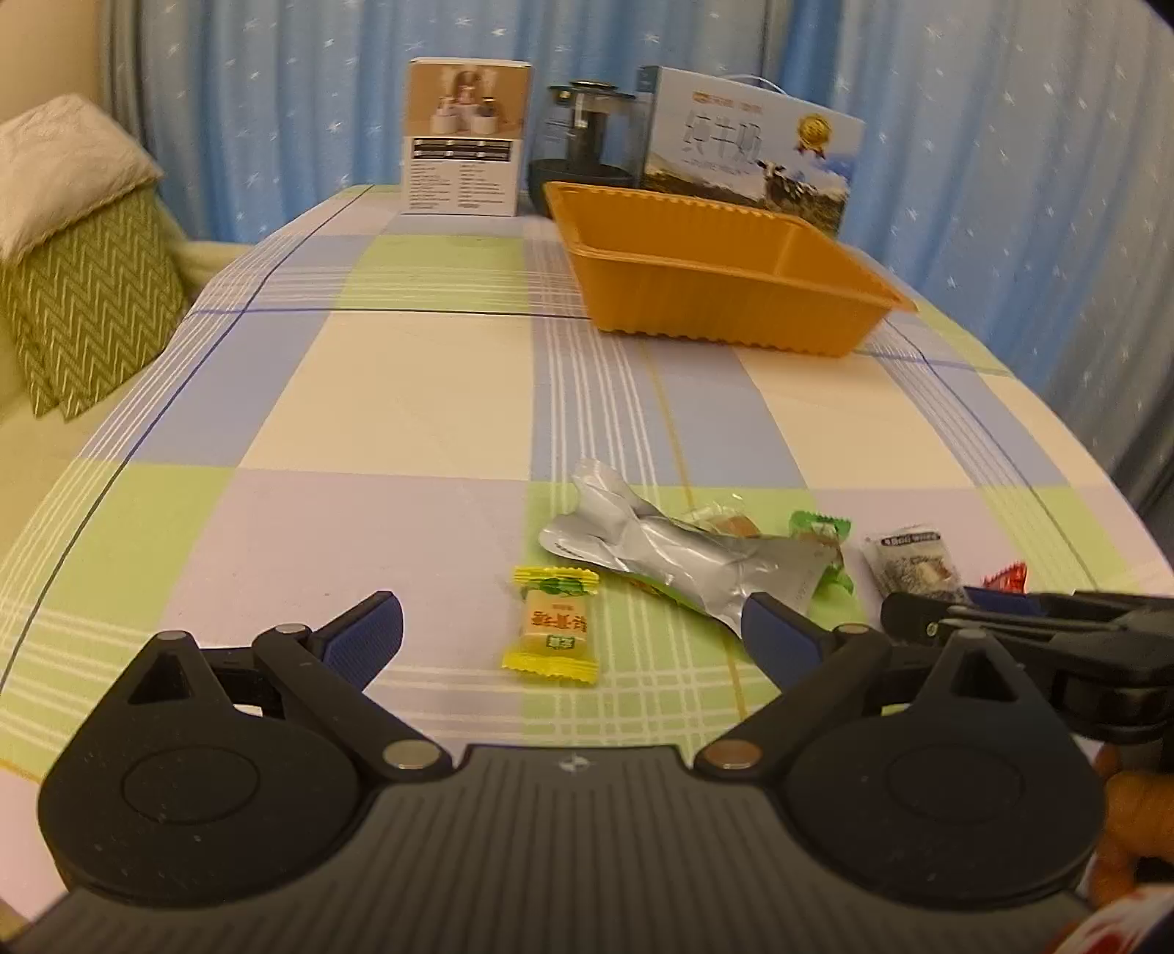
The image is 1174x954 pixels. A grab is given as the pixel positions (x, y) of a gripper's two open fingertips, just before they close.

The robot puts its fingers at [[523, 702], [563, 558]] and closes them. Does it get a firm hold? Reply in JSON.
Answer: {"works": false, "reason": "blocked"}

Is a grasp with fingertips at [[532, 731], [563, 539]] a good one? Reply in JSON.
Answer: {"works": false, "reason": "blocked"}

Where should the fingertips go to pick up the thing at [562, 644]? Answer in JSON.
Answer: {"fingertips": [[464, 627], [633, 625]]}

